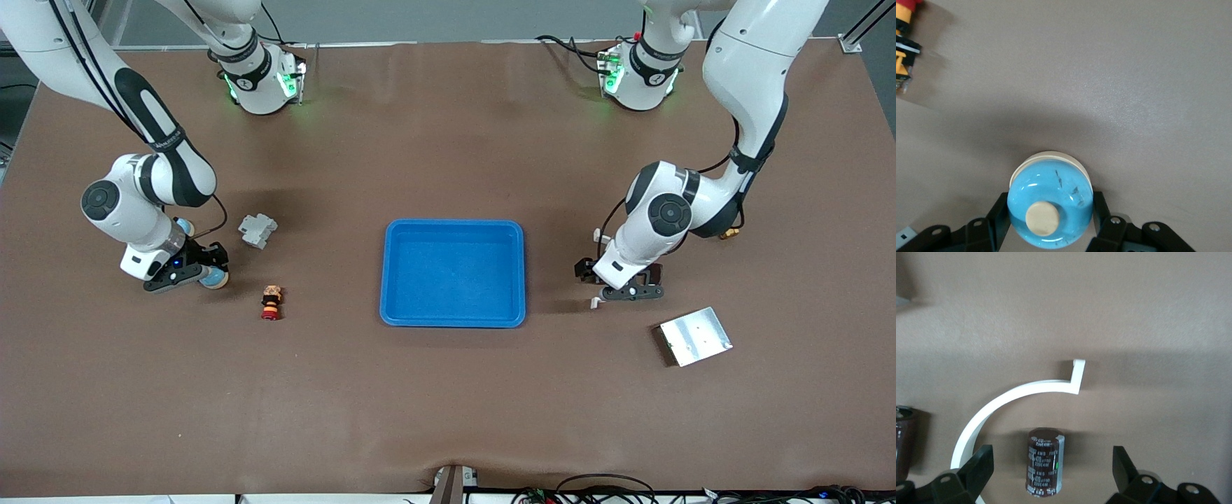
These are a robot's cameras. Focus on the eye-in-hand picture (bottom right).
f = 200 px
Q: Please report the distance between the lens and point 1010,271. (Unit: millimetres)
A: 160 mm.
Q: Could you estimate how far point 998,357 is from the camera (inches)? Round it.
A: 7 in.
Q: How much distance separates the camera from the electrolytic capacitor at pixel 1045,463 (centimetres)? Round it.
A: 15 cm.
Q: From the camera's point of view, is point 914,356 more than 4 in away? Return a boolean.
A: True
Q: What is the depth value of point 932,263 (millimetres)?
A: 158 mm.
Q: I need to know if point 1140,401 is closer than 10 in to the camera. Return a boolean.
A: True
